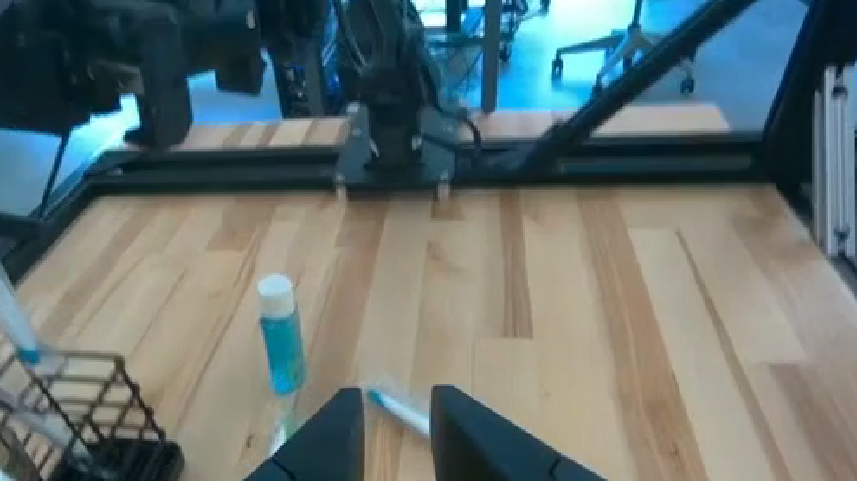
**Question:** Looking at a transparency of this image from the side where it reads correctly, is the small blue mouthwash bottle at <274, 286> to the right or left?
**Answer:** left

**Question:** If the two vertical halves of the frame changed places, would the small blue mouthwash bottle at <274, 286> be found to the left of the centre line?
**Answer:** no

